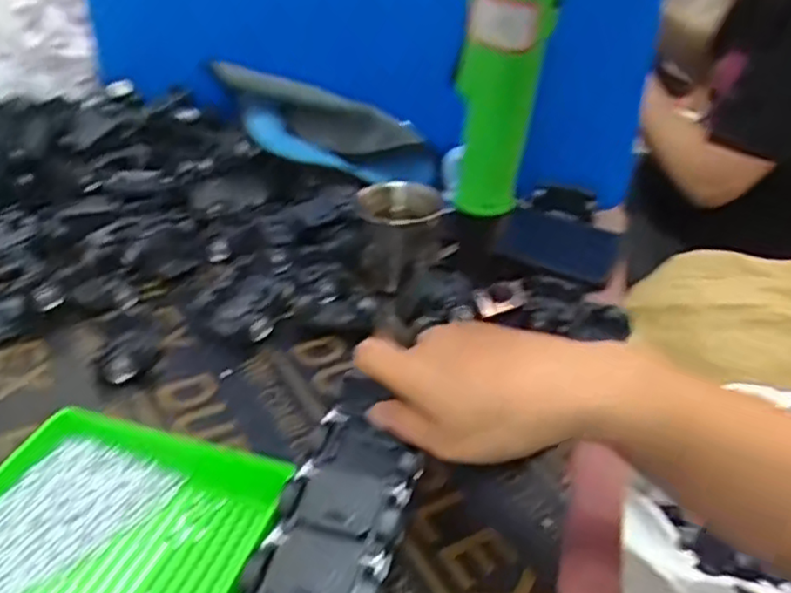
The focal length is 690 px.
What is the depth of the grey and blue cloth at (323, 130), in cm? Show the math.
Edges: (208, 63), (438, 183)
Real span ≈ 25.5 cm
Apparent span = √((438 − 208)² + (183 − 63)²) = 259 px
Depth = focal length × real span / apparent span = 690 × 25.5 / 259 = 67.9 cm
